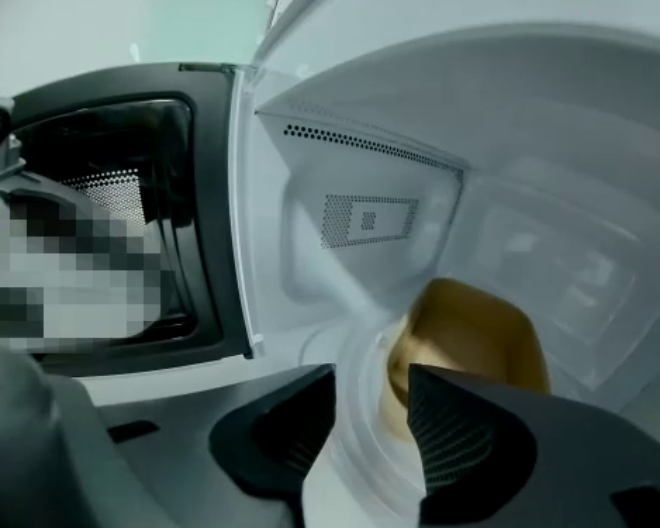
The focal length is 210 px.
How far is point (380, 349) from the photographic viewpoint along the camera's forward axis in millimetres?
188

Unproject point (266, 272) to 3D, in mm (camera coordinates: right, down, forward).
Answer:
(-49, 7, 165)

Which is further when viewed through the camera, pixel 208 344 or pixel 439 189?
pixel 439 189

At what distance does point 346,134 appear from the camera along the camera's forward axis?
133 mm

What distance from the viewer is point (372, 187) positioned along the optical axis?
0.656ft

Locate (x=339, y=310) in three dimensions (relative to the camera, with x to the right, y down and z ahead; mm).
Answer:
(10, 50, 224)

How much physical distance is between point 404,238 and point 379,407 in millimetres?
206

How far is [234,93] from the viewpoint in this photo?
10.2cm

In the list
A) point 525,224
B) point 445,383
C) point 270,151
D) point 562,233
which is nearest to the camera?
point 445,383

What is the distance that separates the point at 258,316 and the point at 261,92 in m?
0.165

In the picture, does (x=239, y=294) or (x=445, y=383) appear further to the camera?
(x=239, y=294)

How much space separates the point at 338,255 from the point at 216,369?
17.5 centimetres

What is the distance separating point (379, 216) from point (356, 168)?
0.078m

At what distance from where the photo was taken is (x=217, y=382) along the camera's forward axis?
0.618 feet

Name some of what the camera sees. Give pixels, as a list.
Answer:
- tan container [477,327]

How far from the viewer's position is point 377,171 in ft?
0.591

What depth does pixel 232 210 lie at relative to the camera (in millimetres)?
138

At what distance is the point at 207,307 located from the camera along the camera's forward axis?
168 mm
